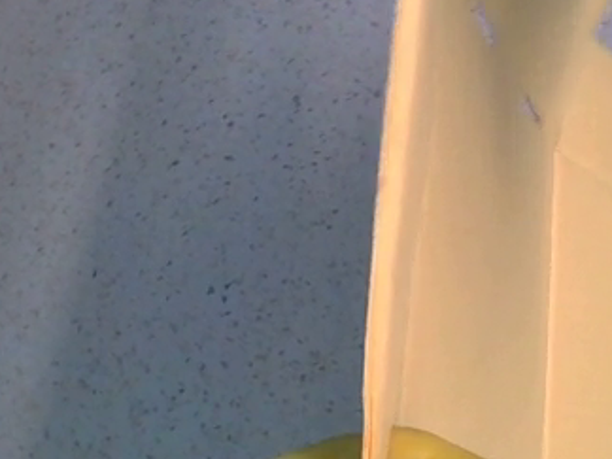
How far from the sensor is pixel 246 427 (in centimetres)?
33.9

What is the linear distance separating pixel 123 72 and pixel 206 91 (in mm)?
60

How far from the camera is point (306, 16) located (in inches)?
16.12

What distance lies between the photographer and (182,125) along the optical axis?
0.412 metres

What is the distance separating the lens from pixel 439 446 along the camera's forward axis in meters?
0.084

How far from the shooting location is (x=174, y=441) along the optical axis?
0.349 m

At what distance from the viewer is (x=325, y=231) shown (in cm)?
35.9

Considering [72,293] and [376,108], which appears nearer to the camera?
[376,108]

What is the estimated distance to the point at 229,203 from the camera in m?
0.384

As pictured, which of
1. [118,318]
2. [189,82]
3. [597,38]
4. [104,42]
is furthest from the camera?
[104,42]

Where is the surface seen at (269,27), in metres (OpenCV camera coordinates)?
(-0.020, -0.115, 0.416)

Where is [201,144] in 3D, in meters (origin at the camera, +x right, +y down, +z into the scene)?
(-0.056, -0.046, 0.403)

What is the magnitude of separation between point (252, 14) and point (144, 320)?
18.2 centimetres

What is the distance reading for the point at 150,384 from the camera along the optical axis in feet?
1.194

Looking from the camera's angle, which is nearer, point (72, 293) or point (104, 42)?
point (72, 293)

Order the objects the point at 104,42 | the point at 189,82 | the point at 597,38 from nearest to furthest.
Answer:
the point at 597,38 < the point at 189,82 < the point at 104,42

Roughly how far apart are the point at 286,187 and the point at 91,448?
6.15 inches

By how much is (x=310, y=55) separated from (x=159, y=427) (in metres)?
0.205

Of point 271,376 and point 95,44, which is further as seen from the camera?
point 95,44

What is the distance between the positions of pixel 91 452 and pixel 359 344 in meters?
0.140

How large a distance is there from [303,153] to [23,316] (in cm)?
17.2

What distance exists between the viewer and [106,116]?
43.3 centimetres

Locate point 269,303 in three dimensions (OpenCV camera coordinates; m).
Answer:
(-0.017, 0.035, 0.357)
